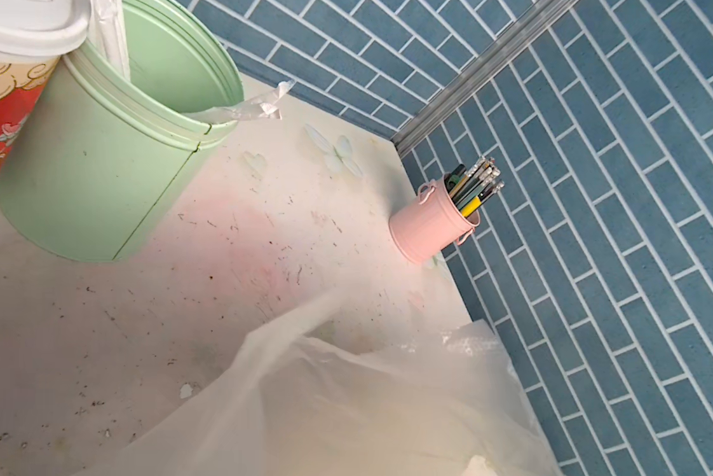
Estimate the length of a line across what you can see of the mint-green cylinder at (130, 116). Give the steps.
Actual span ≈ 18.4 cm
Edges: (37, 244), (200, 22)
Span in the image = √((200 − 37)² + (244 − 22)²) = 275 px
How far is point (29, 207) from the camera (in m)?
0.280
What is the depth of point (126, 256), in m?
0.341
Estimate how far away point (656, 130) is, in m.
0.661
